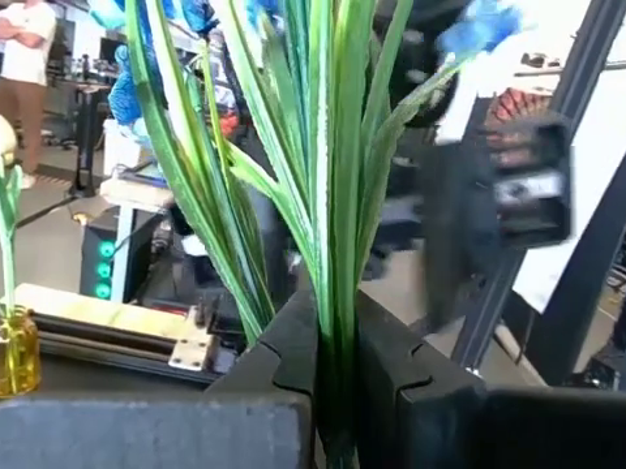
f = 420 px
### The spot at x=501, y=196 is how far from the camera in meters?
0.19 m

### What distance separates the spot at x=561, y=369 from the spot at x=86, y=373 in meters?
2.72 m

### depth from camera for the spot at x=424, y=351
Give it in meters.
0.07 m

